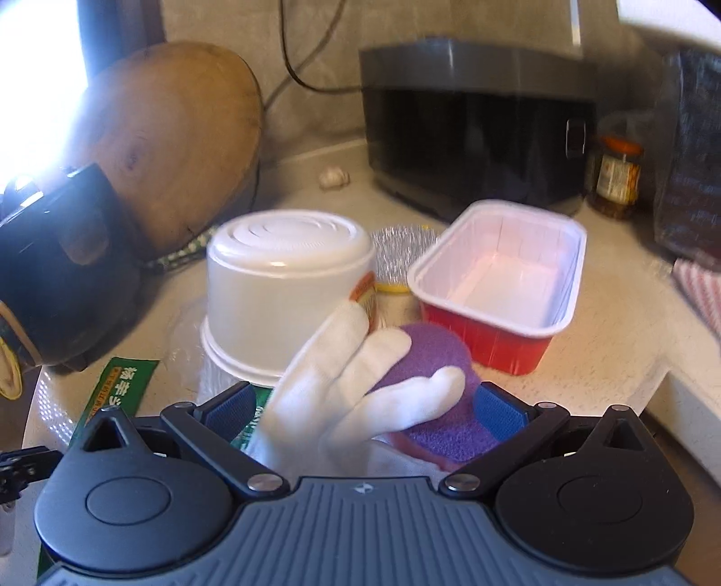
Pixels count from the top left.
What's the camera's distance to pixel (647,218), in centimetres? 38
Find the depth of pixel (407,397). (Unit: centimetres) 16
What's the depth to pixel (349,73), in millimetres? 523
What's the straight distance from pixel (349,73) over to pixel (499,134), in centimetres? 38
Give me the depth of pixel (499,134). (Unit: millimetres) 299
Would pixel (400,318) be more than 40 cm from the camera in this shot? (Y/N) N
